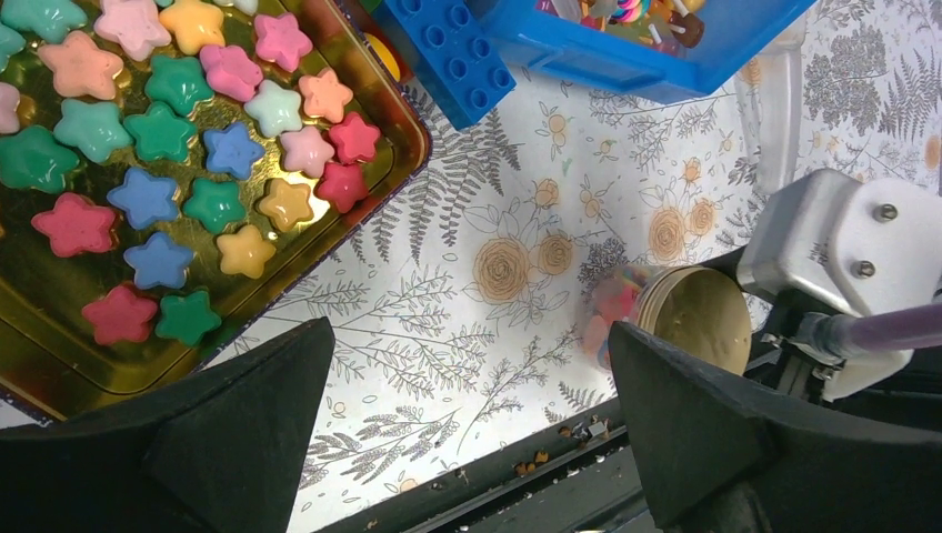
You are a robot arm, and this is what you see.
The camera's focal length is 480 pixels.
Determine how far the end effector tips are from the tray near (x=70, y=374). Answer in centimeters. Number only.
16.3
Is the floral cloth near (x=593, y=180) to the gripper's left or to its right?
right
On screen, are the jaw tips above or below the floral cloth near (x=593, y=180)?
below
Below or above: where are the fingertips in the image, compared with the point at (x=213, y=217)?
below
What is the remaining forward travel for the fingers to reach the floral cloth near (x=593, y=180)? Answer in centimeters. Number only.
17.0
